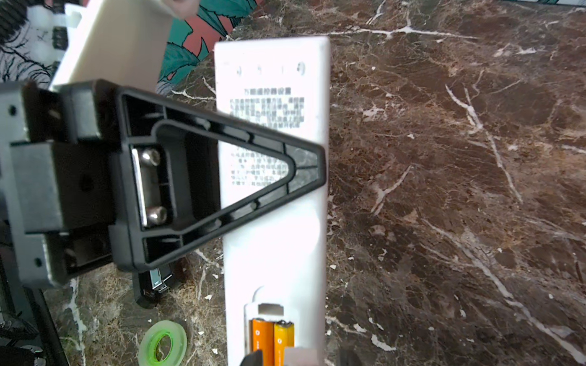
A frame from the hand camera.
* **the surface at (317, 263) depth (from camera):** 123 millimeters.
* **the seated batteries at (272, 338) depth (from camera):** 125 millimeters.
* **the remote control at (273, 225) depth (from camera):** 124 millimeters.
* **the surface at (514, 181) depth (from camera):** 276 millimeters.
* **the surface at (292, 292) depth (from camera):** 124 millimeters.
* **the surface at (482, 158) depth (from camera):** 299 millimeters.
